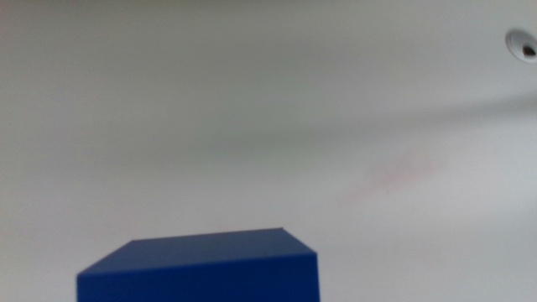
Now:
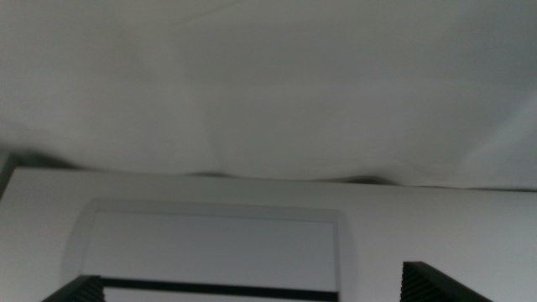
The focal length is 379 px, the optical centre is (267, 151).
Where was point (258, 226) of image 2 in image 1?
out of view
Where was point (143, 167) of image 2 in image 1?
out of view
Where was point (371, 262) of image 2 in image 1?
[62, 41]
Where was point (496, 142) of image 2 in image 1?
out of view
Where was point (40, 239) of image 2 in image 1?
out of view
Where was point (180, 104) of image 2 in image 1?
out of view
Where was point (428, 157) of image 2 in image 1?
out of view
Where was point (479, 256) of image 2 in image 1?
[192, 16]
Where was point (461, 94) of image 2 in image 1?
out of view
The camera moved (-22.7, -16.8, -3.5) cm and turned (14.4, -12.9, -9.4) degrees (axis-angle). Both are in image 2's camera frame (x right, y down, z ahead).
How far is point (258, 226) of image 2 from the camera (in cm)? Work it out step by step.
In image 1: out of view, so can't triangulate
Depth by eye ≈ 49.9 cm
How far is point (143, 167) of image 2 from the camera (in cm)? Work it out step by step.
In image 1: out of view, so can't triangulate
Depth by eye ≈ 53.3 cm
